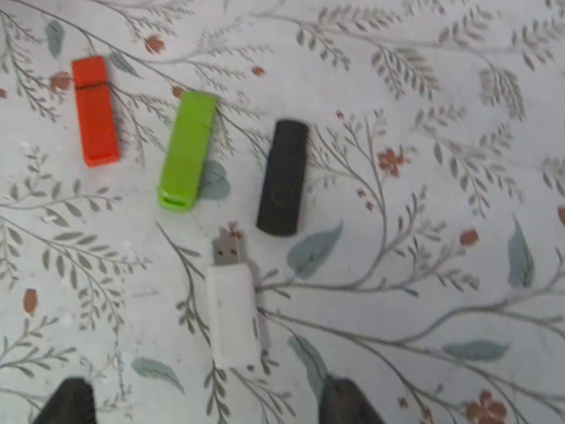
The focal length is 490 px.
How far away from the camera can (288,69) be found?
0.27m

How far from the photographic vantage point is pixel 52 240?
0.22 meters

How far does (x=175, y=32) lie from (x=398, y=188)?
0.14m

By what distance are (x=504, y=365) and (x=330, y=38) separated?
16.9 centimetres

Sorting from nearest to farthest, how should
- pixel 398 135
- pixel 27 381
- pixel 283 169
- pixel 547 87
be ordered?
pixel 27 381
pixel 283 169
pixel 398 135
pixel 547 87

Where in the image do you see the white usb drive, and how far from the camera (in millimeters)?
(232, 311), 217 millimeters

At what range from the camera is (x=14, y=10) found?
0.24 meters

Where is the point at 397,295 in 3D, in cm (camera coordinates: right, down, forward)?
(5.0, 3.3, 24.1)

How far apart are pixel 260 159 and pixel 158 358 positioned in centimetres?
9.9

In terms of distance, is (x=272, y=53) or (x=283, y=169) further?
(x=272, y=53)

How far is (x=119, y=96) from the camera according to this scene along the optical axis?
0.24 m

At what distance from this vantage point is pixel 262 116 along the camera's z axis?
25.4 cm

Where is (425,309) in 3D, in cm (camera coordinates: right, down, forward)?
(6.2, 3.8, 24.2)

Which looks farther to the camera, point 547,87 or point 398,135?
point 547,87

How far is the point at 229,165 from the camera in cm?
24.4

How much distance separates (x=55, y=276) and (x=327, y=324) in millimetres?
123

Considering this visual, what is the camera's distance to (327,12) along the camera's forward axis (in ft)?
0.92

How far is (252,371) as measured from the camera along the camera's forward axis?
0.22 m
